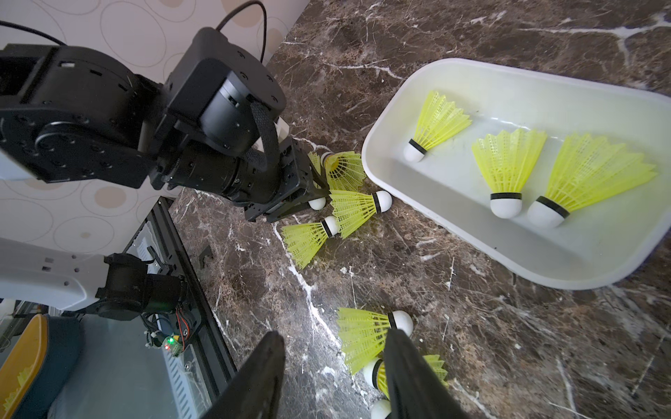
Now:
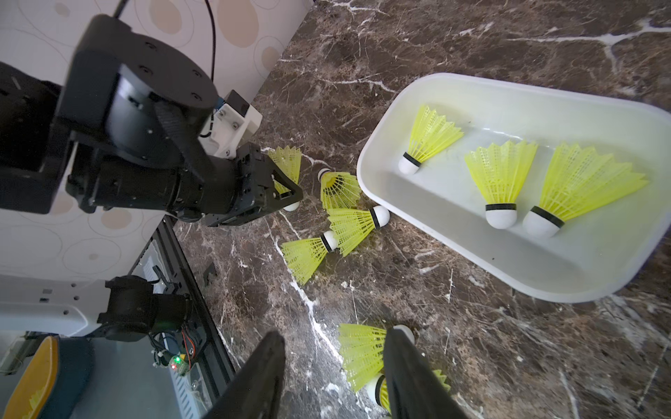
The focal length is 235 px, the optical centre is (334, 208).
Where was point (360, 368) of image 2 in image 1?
[357, 351]
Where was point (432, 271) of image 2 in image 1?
[433, 258]
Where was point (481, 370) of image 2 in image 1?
[478, 357]
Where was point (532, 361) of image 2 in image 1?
[529, 348]
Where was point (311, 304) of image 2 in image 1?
[309, 288]
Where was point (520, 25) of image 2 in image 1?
[533, 15]
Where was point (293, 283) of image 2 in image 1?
[291, 267]
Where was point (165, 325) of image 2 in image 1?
[159, 306]
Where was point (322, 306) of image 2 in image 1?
[320, 290]
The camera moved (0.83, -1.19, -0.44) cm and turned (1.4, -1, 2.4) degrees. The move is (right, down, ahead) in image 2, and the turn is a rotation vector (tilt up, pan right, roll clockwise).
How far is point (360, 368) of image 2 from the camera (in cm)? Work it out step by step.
In image 1: (357, 351)
Lens distortion: small, but non-square pixels can throw off triangulation
Depth ≈ 24.1 cm
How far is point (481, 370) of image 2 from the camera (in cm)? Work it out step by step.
In image 1: (478, 357)
Lens distortion: small, but non-square pixels can throw off triangulation
Depth ≈ 22.7 cm
